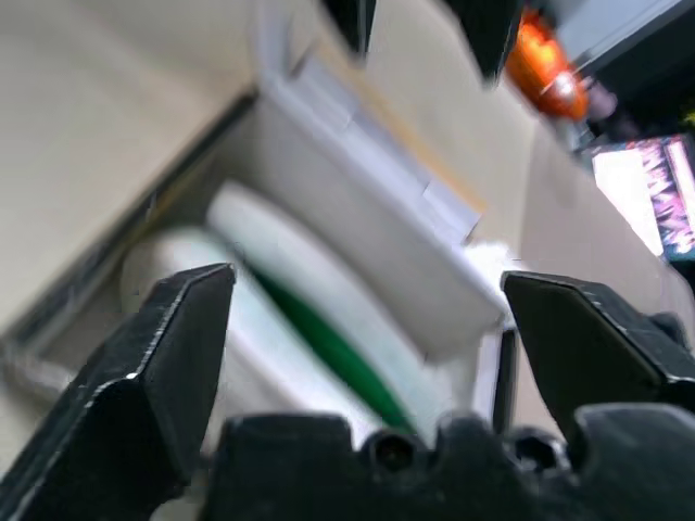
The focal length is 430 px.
delta depth the surface at column 339, row 320 vs the surface at column 517, row 291?
[A] 2.0 in
[B] 3.2 in
[C] 5.1 in
Answer: [B]
I'd like the distance from the camera to the surface at column 609, row 330.
[A] 11.1 in
[B] 2.6 in
[C] 5.4 in
[D] 23.0 in
Answer: [B]
From where this photo was taken, how far away is the surface at column 352, row 312?
[A] 21.6 in
[B] 37.7 in
[C] 12.4 in
[D] 7.1 in
Answer: [D]
If you stretched a string from the surface at column 629, row 365 straight to the surface at column 352, row 312, how long would it be?
[A] 4.9 in
[B] 10.3 in
Answer: [A]
What's the camera depth reading for the surface at column 161, row 492?
[A] 1.6 in
[B] 2.5 in
Answer: [B]
What is the distance between the surface at column 161, row 492 and the surface at column 609, row 330, measured point to point?
[A] 2.9 in
[B] 10.1 in
[C] 19.0 in
[D] 5.4 in
Answer: [A]
Estimate depth: the surface at column 629, row 365.
[A] 1.3 in
[B] 2.5 in
Answer: [B]
